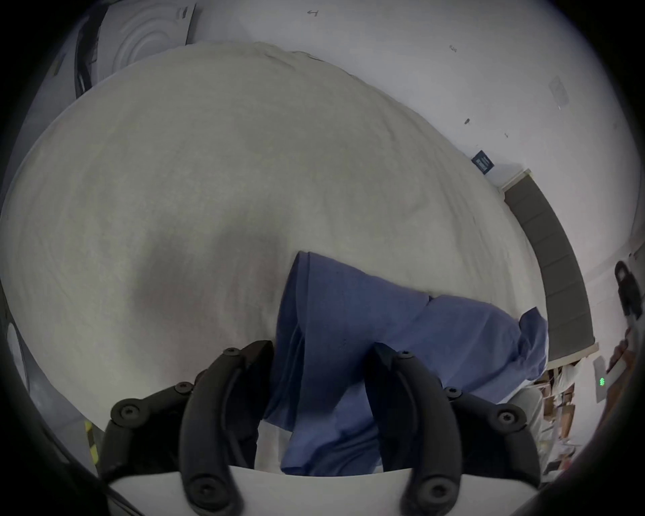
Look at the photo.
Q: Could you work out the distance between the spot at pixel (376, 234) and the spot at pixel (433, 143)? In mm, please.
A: 535 millimetres or so.
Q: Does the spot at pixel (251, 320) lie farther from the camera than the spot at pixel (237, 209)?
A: no
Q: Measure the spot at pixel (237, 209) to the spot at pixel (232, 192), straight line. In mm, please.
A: Straight line: 16 millimetres.
